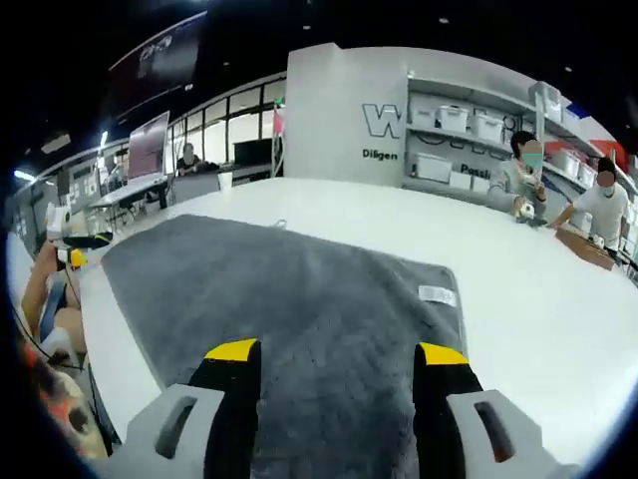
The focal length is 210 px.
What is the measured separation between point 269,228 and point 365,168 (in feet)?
8.14

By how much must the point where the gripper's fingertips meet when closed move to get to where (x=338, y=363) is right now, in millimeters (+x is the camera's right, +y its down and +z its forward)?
(-4, 41, 32)

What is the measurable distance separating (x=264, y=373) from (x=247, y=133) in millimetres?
4578

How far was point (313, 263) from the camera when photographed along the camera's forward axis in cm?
30.6

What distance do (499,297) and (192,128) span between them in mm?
6421

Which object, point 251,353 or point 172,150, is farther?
point 172,150

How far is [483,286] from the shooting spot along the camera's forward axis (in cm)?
26.4

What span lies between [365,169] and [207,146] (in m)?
4.09

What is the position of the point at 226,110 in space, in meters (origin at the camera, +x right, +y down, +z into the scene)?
(-2.307, -3.095, 3.545)

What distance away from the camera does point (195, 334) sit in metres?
0.17

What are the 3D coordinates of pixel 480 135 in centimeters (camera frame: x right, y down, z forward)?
(142.8, -108.1, 140.9)

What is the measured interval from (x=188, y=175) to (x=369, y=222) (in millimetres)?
2826

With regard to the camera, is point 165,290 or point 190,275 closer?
point 165,290

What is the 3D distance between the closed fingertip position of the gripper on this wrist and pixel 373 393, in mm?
60

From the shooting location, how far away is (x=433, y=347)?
0.09m

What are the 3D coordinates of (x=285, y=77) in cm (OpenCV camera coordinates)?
(-79.0, -303.1, 275.7)

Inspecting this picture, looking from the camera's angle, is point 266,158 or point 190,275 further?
point 266,158

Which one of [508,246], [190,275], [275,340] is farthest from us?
[508,246]

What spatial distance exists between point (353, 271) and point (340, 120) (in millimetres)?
2765

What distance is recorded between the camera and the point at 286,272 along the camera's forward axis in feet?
0.93

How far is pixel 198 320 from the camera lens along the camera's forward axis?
0.620 ft

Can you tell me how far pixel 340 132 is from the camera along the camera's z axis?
2511 mm

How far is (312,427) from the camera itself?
10.7cm

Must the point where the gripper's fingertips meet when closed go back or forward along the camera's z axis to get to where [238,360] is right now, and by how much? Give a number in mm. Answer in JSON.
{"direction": "back", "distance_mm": 48}

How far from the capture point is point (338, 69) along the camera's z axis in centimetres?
207.1

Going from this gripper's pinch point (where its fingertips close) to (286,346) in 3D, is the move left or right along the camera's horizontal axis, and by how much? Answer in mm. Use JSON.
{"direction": "left", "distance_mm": 51}

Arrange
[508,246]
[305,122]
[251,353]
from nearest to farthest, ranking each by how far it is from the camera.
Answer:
[251,353]
[508,246]
[305,122]
